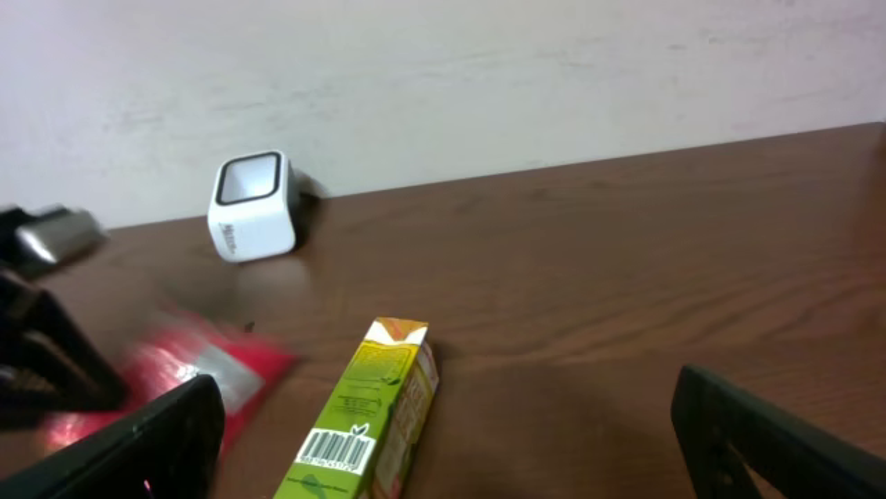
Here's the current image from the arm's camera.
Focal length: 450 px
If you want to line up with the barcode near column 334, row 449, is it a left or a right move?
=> The barcode near column 334, row 449 lies to the gripper's left.
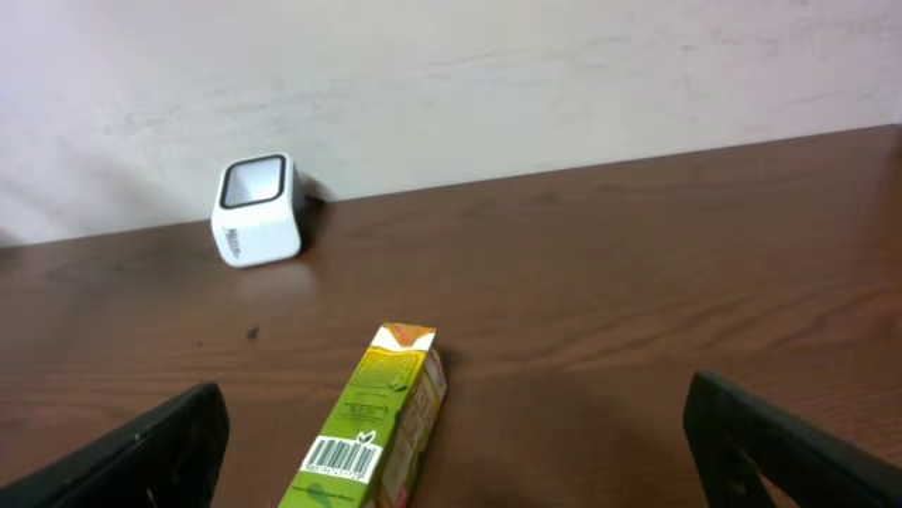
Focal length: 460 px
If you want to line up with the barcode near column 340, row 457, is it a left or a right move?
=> The barcode near column 340, row 457 lies to the gripper's left.
